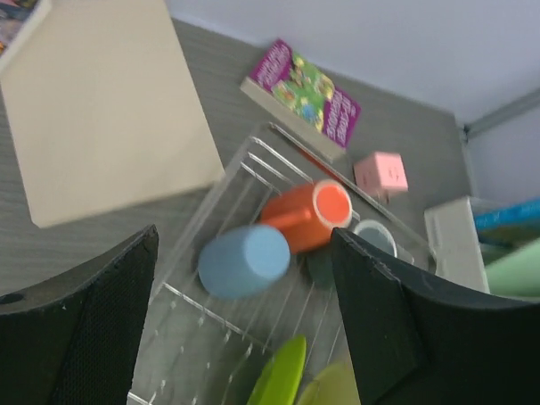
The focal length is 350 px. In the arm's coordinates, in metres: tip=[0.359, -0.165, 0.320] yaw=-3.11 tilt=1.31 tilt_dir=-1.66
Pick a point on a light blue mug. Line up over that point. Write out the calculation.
Light blue mug: at (248, 258)
Spot straight below the gripper: (138, 302)
Gap right in the image ≈ 0.077 m
Gap up in the image ≈ 0.032 m
Image right, in the arm's axes = (cos(yaw), sin(yaw)) = (cos(-3.11), sin(-3.11)) = (-1.000, -0.032)
Image up, in the arm's axes = (-sin(yaw), cos(yaw)) = (0.032, -1.000)
Move = gap right × image right + gap up × image up = 0.077 × (-1.000, -0.032) + 0.032 × (0.032, -1.000) = (-0.076, -0.034) m
Goal = tip + move = (0.359, -0.165) + (-0.076, -0.034) = (0.283, -0.199) m
Length of the move = √((-0.076)² + (-0.034)²) = 0.083 m
Lined up to begin with (within 0.02 m)? 0.083 ≥ 0.02, so no
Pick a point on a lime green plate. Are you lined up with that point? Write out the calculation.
Lime green plate: at (279, 380)
Spot straight below the gripper: (138, 302)
Gap right in the image ≈ 0.112 m
Gap up in the image ≈ -0.074 m
Image right, in the arm's axes = (cos(yaw), sin(yaw)) = (cos(-3.11), sin(-3.11)) = (-1.000, -0.032)
Image up, in the arm's axes = (-sin(yaw), cos(yaw)) = (0.032, -1.000)
Move = gap right × image right + gap up × image up = 0.112 × (-1.000, -0.032) + (-0.074) × (0.032, -1.000) = (-0.114, 0.070) m
Goal = tip + move = (0.359, -0.165) + (-0.114, 0.070) = (0.245, -0.095) m
Length of the move = √((-0.114)² + 0.070²) = 0.134 m
Lined up (within 0.02 m)? 0.134 ≥ 0.02, so no
